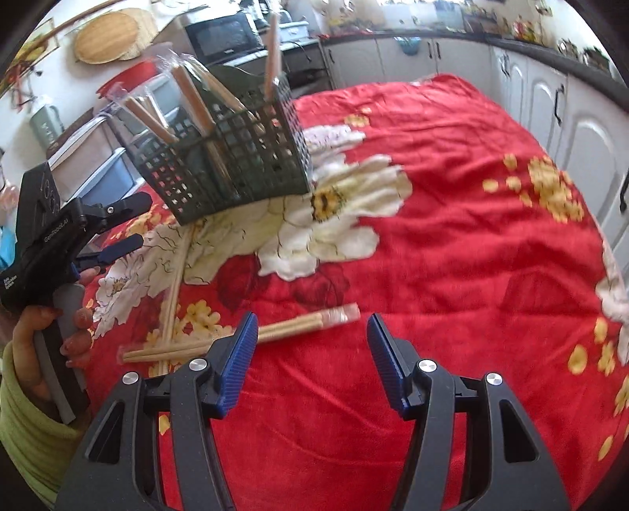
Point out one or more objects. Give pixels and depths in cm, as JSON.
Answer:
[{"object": "table", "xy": [472, 256], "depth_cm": 14.1}]

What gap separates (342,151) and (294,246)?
0.149m

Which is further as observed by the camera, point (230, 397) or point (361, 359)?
point (361, 359)

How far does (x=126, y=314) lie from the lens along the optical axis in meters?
0.207

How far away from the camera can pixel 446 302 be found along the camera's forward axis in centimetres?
13.1

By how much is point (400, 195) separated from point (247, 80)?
199 mm

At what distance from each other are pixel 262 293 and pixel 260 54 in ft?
4.466

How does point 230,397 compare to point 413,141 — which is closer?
point 230,397

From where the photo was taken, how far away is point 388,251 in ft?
0.554

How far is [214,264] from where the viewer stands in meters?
0.209

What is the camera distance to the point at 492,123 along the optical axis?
22.8 cm

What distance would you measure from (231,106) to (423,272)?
0.793ft

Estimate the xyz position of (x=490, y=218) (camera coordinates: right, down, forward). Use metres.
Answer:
(0.144, -0.033, 0.155)

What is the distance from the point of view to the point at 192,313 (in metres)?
0.185

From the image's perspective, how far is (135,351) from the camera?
0.550ft

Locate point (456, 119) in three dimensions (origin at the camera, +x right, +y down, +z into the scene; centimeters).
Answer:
(20.3, -19.5, 25.2)

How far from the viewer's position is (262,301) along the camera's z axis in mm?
173

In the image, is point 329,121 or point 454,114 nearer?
point 454,114
